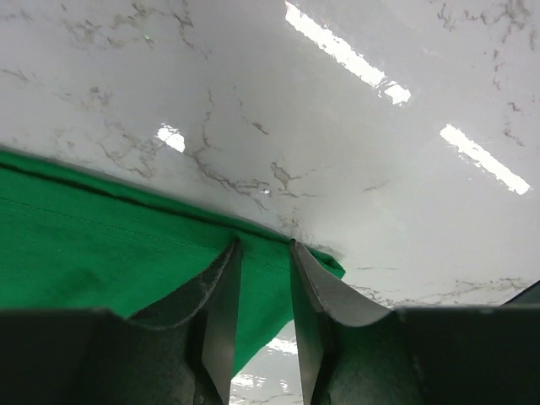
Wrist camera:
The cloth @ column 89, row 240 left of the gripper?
Yes.
